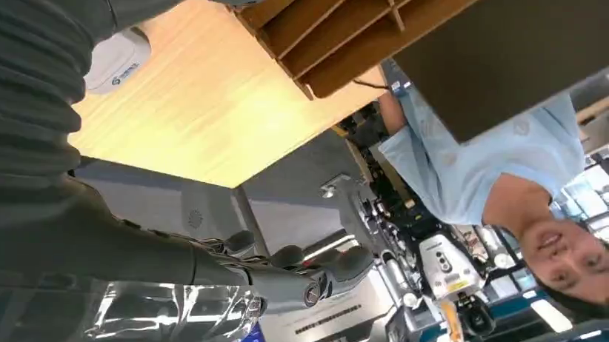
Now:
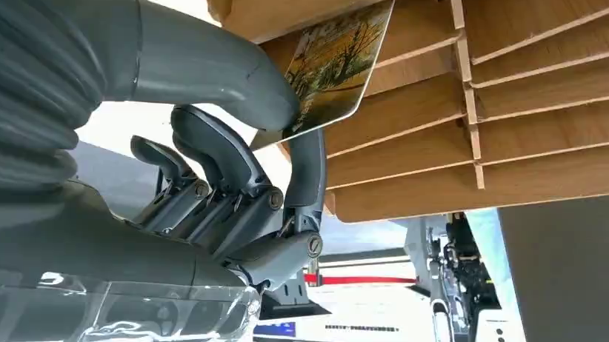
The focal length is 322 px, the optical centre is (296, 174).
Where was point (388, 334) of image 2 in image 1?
[353, 313]
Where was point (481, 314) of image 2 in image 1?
[421, 246]
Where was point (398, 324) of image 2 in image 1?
[360, 300]
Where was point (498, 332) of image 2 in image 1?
[438, 254]
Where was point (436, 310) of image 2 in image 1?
[386, 259]
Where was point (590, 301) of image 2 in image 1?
[479, 95]
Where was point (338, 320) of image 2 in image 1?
[305, 321]
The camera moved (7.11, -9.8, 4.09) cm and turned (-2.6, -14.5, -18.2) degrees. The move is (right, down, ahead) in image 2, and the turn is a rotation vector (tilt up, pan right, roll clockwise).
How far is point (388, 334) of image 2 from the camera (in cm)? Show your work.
Same point in image 1: (353, 313)
Lens distortion: small
Without the rotation = (353, 313) rotated by (2.6, 14.5, 18.2) degrees = (391, 328)
Disparity in y = 328 - 334 = -6 px, too small to triangulate
Depth by eye: about 727.3 cm
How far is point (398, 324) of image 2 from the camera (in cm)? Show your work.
Same point in image 1: (360, 300)
Lens distortion: small
Without the rotation = (360, 300) rotated by (2.6, 14.5, 18.2) degrees = (403, 319)
Disparity in x = 403 - 398 = 5 px, too small to triangulate
Depth by eye: about 724.7 cm
